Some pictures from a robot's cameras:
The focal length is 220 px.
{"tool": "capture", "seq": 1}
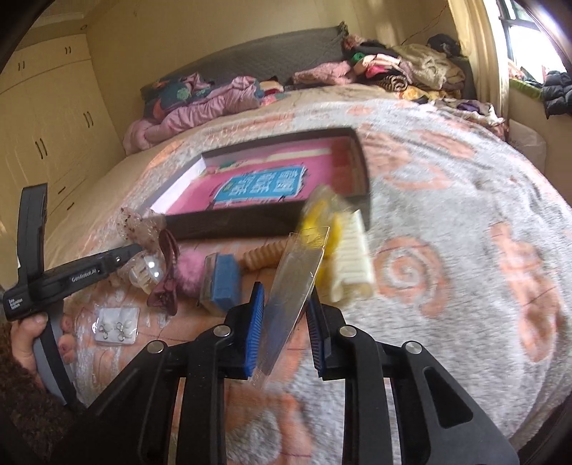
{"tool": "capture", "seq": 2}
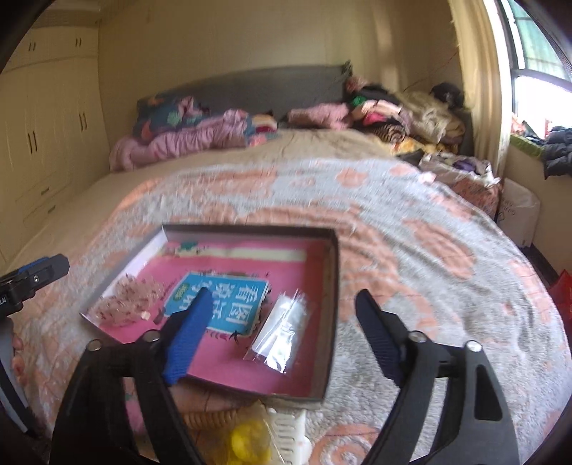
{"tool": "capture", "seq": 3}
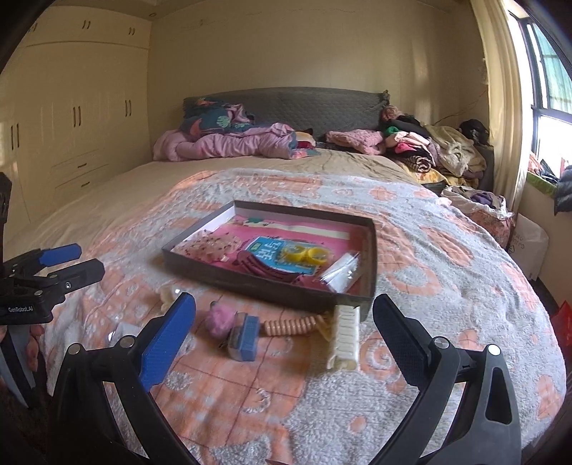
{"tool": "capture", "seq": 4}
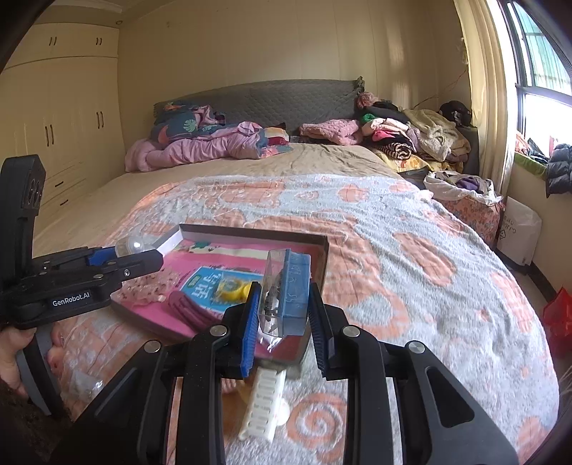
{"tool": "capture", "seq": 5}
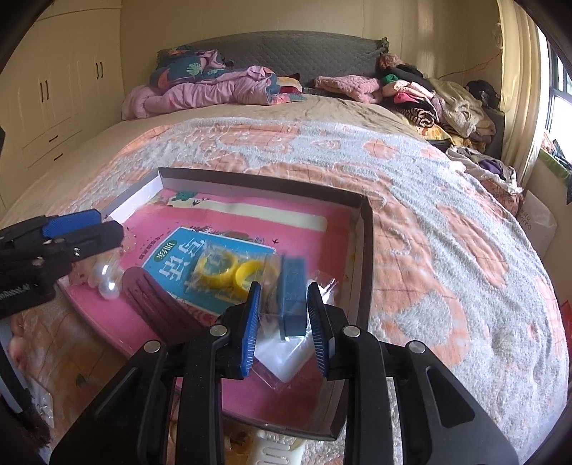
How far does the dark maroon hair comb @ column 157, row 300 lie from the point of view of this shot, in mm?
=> About 152 mm.
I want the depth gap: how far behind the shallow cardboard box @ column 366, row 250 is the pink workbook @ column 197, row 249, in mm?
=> About 31 mm.
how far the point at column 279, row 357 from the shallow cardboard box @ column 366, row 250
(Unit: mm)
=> About 109 mm.
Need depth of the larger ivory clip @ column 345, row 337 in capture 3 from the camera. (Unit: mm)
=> About 180 mm.
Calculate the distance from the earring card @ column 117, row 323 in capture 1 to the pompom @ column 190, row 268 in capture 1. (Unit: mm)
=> About 108 mm.
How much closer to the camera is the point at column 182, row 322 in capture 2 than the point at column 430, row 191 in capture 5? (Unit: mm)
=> 246 mm.
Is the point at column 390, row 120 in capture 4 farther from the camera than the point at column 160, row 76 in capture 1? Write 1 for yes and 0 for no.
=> 0
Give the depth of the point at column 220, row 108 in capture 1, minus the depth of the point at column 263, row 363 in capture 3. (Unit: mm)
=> 966 mm.
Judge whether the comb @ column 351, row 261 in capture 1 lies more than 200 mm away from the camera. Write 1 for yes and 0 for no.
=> 0
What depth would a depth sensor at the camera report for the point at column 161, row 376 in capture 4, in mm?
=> About 51 mm.
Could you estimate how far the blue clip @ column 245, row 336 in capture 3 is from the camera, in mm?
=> About 190 mm.
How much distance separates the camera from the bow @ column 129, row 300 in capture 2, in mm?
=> About 197 mm.
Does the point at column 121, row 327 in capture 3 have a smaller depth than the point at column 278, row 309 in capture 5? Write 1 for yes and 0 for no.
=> 0
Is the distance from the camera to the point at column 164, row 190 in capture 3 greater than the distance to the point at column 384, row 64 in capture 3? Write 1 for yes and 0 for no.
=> 0
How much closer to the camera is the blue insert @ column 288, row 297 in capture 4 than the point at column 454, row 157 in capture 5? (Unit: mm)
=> 808 mm.
